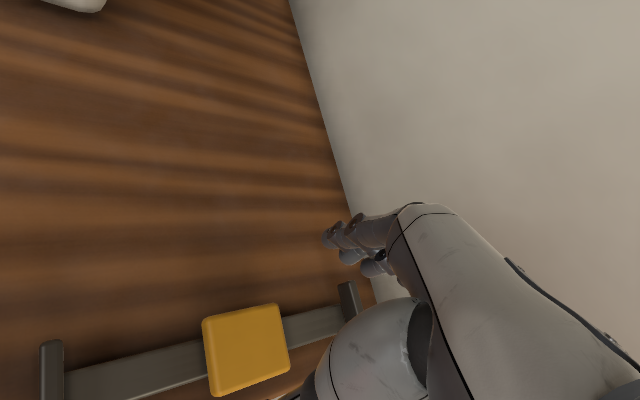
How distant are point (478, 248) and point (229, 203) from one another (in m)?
0.246

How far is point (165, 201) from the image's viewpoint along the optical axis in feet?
0.907

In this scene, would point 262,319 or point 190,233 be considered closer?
point 262,319

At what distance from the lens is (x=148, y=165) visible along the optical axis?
0.280 metres

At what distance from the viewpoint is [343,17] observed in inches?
16.39

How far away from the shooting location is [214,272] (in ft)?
0.910

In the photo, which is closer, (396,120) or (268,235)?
(268,235)

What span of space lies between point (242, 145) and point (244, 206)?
68 millimetres

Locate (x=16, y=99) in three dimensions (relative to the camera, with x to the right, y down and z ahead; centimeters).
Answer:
(-21.6, -7.1, 24.2)

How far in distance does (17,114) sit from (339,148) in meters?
0.298

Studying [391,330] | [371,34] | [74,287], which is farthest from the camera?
[371,34]

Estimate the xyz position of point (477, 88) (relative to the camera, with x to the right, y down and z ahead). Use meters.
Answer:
(0.134, -0.095, 0.288)

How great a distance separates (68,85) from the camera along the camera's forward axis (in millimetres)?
267

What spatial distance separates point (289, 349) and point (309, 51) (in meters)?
0.378

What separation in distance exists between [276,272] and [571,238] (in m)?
0.231

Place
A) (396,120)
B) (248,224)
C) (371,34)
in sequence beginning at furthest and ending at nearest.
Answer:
1. (371,34)
2. (396,120)
3. (248,224)

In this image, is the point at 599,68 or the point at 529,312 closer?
the point at 529,312

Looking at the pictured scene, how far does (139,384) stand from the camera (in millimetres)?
209

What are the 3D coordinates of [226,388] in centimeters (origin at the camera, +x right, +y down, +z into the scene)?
(-6.0, 12.0, 21.7)

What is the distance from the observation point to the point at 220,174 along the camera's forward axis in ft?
1.042

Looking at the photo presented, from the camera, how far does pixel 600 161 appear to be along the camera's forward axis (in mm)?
225

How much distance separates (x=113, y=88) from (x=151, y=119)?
0.038 m

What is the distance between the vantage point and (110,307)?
22.6cm
